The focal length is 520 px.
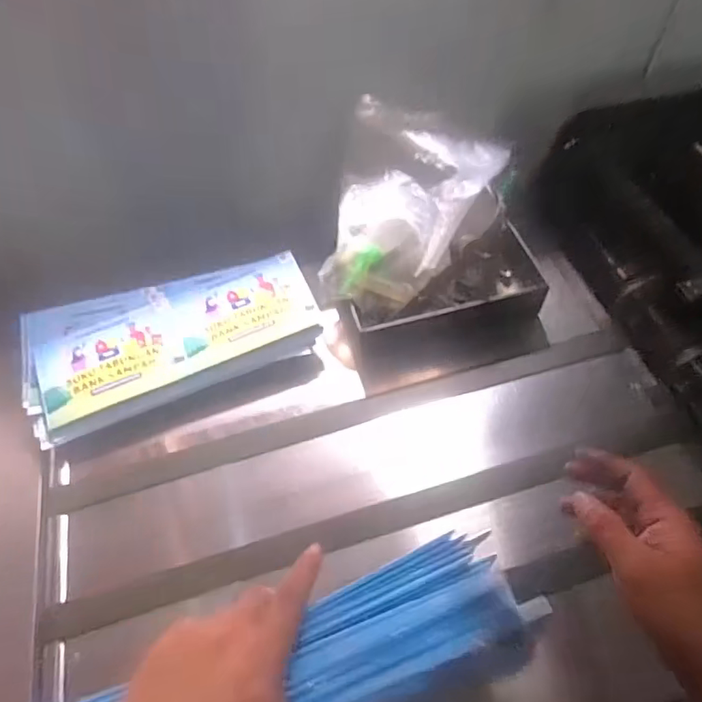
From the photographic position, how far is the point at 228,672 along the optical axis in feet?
0.904

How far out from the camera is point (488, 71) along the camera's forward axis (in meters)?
0.708

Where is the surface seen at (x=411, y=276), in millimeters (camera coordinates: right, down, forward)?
(69, -84, 593)

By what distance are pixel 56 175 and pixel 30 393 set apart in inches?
12.12

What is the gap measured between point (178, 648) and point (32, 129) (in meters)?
0.637

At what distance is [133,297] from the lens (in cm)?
61.4

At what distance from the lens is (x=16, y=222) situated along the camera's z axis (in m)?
0.699

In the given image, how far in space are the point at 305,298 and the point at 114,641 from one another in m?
0.384

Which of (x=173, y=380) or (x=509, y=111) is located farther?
(x=509, y=111)

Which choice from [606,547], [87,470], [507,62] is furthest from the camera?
[507,62]

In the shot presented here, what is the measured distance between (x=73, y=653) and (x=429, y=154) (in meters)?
0.613

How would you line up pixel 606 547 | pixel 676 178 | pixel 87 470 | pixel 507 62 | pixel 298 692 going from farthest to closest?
pixel 507 62 → pixel 676 178 → pixel 87 470 → pixel 606 547 → pixel 298 692

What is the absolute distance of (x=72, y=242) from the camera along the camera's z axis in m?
0.748

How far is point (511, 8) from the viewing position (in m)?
0.655

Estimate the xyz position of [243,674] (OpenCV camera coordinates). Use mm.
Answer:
(-57, 171, 275)

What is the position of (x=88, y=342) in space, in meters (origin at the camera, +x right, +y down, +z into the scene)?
(-0.293, -0.009, 0.581)

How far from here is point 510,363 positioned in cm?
61.6

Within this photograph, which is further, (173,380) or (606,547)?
(173,380)

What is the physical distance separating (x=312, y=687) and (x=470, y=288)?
1.492 ft

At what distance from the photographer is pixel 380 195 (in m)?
0.609

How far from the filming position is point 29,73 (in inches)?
23.85

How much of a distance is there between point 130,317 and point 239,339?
13.1 centimetres

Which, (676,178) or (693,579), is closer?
(693,579)
